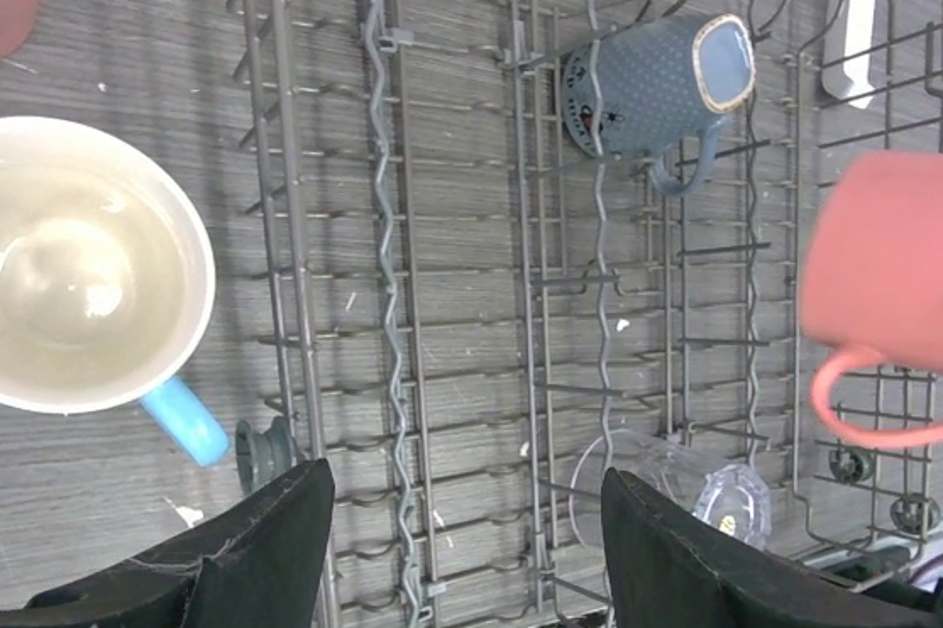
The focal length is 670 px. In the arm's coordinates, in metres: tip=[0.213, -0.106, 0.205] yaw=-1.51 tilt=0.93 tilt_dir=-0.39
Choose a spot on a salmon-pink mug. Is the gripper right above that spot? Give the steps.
Salmon-pink mug: at (908, 285)
Spot straight below the gripper: (271, 409)
Error right in the picture ≈ 0.176 m
Error up in the picture ≈ 0.052 m
Picture right, in the arm's axes = (cos(yaw), sin(yaw)) = (cos(-1.51), sin(-1.51)) = (0.061, -0.998)
Picture up, in the arm's axes = (-sin(yaw), cos(yaw)) = (0.998, 0.061)
Move = error right * picture right + error up * picture up = 0.176 * (0.061, -0.998) + 0.052 * (0.998, 0.061) = (0.063, -0.172) m
New position = tip + move = (0.213, -0.106) + (0.063, -0.172) = (0.276, -0.278) m
Length of the move = sqrt(0.063^2 + (-0.172)^2) = 0.183 m
Lined up (within 0.02 m)? 0.183 >= 0.02, so no
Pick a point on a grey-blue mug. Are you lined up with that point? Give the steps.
Grey-blue mug: at (674, 73)
Spot straight below the gripper: (271, 409)
Error right in the picture ≈ 0.177 m
Error up in the picture ≈ 0.164 m
Picture right, in the arm's axes = (cos(yaw), sin(yaw)) = (cos(-1.51), sin(-1.51)) = (0.061, -0.998)
Picture up, in the arm's axes = (-sin(yaw), cos(yaw)) = (0.998, 0.061)
Move = error right * picture right + error up * picture up = 0.177 * (0.061, -0.998) + 0.164 * (0.998, 0.061) = (0.174, -0.167) m
New position = tip + move = (0.213, -0.106) + (0.174, -0.167) = (0.387, -0.273) m
Length of the move = sqrt(0.174^2 + (-0.167)^2) = 0.241 m
Lined up (within 0.02 m)? 0.241 >= 0.02, so no
